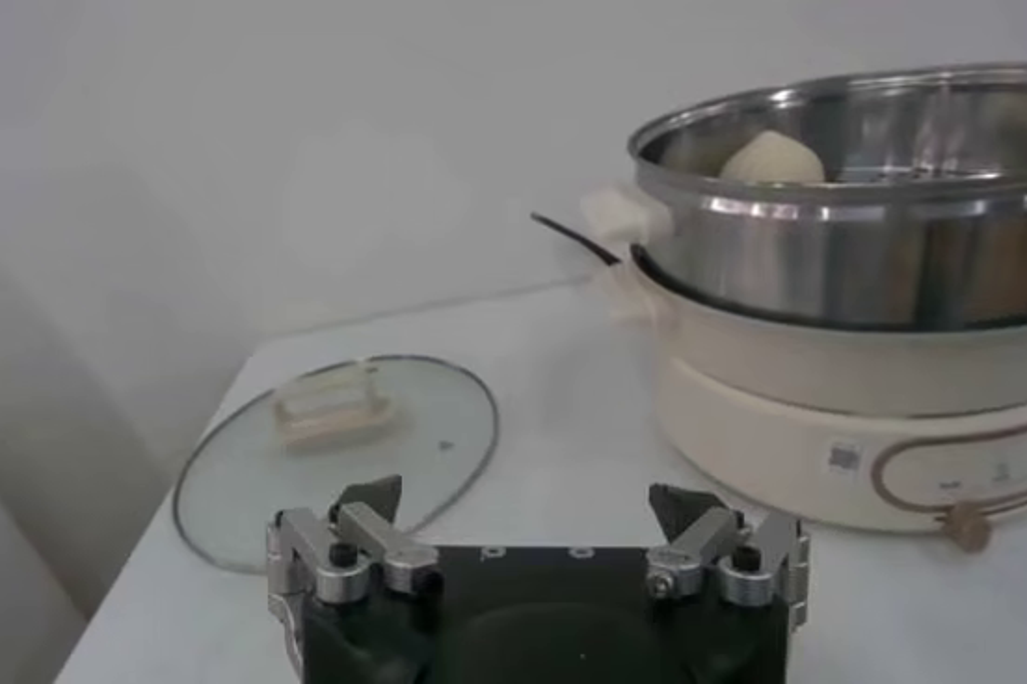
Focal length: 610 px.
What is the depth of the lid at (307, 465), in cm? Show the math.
Real size ≈ 27.5 cm
Endpoints: (173, 502), (496, 415)
Size in pixels = √((496 - 173)² + (502 - 415)²) = 335 px
Depth = focal length · real size / size in pixels = 610 · 27.5 / 335 = 50.1 cm
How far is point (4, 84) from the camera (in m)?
0.600
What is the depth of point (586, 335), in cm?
63.0
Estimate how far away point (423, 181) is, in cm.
67.4
